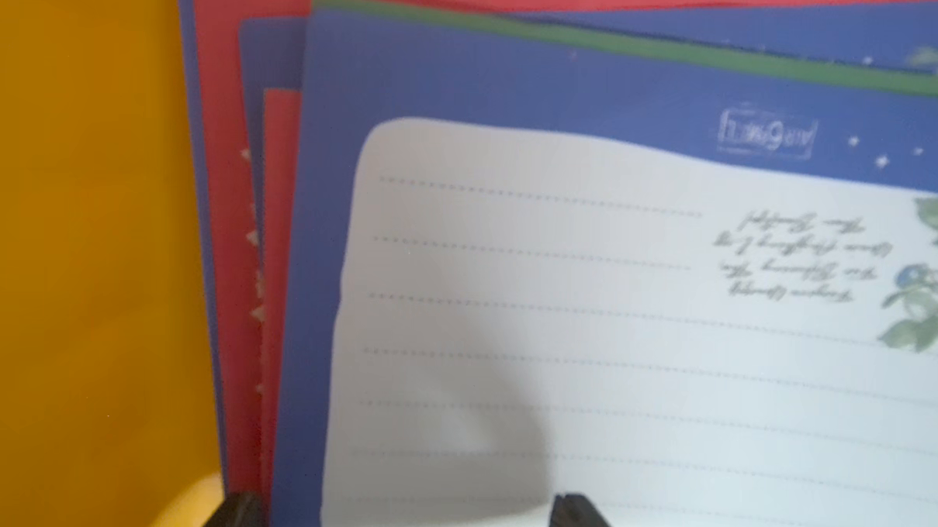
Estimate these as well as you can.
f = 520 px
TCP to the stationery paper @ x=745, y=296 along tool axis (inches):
0.6
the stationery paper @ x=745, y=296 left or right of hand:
right
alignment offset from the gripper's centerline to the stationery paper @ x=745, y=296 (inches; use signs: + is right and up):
(2.5, 1.3)
